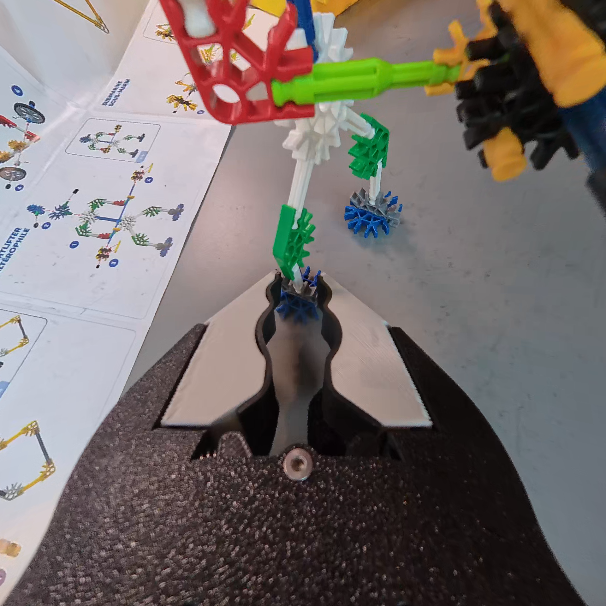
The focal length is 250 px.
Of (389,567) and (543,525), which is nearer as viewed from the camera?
(389,567)

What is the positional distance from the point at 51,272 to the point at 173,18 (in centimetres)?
20.8

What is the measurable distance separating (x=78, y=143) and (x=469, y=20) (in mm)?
403

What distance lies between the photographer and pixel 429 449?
0.059 meters

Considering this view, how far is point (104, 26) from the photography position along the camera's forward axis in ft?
0.811

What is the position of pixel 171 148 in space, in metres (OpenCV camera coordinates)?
(-0.114, -0.134, 0.220)

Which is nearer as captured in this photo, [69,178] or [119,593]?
[119,593]

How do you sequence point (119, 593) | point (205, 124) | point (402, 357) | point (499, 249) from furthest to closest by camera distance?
point (205, 124), point (499, 249), point (402, 357), point (119, 593)

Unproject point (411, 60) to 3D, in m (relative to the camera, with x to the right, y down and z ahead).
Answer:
(0.105, -0.234, 0.245)

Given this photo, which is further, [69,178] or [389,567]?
[69,178]

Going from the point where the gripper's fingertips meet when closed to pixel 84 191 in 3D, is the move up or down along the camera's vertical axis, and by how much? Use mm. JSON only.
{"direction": "up", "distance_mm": 76}

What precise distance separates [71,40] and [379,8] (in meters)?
0.312

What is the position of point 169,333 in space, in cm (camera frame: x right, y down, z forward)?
(-8.5, 1.9, 16.2)

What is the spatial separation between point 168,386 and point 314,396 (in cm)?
8.9

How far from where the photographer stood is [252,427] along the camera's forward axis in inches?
2.78

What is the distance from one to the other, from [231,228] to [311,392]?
0.421 feet

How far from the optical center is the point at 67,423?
0.475 ft

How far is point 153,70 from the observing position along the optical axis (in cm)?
25.9

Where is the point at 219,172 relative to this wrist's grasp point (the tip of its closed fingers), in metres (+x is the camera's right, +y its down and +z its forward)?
(-0.068, -0.092, 0.055)

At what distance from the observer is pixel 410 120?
218 millimetres

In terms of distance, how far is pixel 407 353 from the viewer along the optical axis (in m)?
0.084

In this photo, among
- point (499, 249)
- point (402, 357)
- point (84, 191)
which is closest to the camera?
point (402, 357)

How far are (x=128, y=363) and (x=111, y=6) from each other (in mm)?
353

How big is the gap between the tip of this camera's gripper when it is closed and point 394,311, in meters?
0.061

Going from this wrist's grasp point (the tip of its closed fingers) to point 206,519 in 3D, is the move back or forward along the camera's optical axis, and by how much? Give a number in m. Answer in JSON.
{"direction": "back", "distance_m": 0.108}

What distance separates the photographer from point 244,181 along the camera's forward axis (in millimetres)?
204

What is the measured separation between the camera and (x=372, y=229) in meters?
0.176
